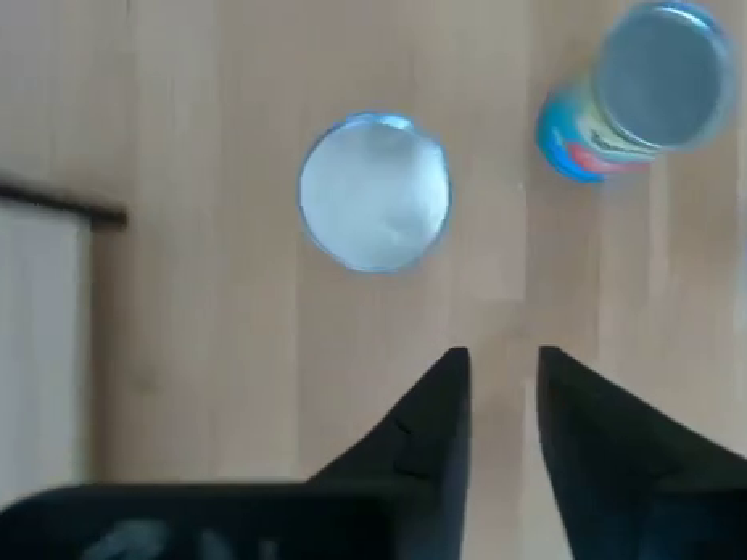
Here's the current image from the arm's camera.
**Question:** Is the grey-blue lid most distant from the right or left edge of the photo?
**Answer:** left

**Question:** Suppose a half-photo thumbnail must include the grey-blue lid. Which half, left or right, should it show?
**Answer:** right

